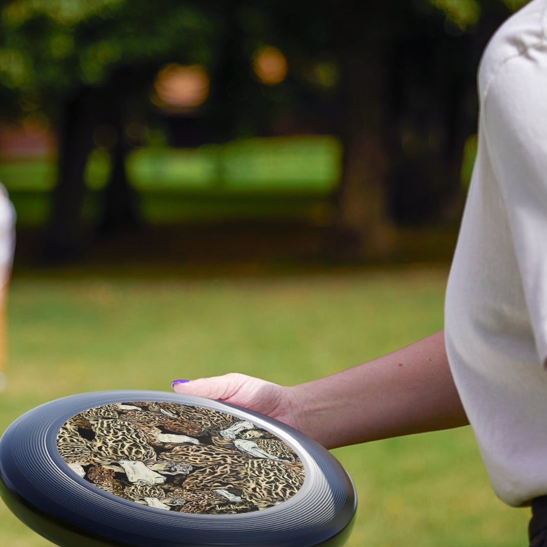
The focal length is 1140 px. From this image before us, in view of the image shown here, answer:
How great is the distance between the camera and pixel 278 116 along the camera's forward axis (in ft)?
93.4

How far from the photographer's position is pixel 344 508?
4.91 feet

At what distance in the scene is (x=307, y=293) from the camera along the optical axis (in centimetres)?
1707

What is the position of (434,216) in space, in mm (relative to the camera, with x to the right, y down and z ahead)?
(4265, -1514, 30364)

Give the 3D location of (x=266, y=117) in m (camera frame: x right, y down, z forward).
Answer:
(-0.15, -3.64, 26.86)

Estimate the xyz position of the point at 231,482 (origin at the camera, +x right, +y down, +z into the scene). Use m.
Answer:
(-0.06, 0.28, 1.51)

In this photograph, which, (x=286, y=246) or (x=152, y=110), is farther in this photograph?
(x=152, y=110)

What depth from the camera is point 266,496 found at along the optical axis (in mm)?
1475

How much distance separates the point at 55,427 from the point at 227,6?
19.1 meters

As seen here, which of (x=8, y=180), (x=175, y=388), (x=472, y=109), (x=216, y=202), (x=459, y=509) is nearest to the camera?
(x=175, y=388)

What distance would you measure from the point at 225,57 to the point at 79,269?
5.35m

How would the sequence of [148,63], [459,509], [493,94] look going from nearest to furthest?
[493,94] → [459,509] → [148,63]

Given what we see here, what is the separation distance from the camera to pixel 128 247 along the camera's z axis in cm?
2582

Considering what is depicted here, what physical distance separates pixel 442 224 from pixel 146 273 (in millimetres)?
11457

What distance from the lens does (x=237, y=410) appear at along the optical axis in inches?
67.8

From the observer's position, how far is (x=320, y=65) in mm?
27152

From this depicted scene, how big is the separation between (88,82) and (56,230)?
612cm

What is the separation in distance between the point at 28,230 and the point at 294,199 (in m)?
15.6

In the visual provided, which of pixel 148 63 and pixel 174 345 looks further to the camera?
pixel 148 63

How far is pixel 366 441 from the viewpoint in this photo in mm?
1741

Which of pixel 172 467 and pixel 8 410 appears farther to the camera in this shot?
pixel 8 410

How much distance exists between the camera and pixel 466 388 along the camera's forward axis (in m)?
1.34

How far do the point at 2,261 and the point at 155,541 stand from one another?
9350 millimetres
